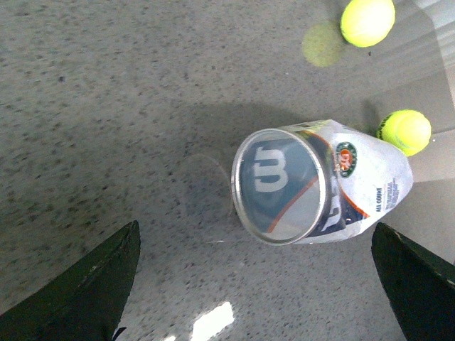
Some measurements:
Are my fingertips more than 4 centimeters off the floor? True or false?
true

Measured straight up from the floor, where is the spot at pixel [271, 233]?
Its height is 2.7 centimeters.

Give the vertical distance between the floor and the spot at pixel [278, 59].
It's 0.0 centimeters up.

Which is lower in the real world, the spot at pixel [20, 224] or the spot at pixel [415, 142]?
The spot at pixel [20, 224] is lower.

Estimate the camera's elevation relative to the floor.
The camera is at 15.6 centimeters.

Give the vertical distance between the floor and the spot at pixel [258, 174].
It's 2.7 centimeters up.

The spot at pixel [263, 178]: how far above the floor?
It's 3.0 centimeters up.

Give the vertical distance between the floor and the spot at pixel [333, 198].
It's 6.9 centimeters up.

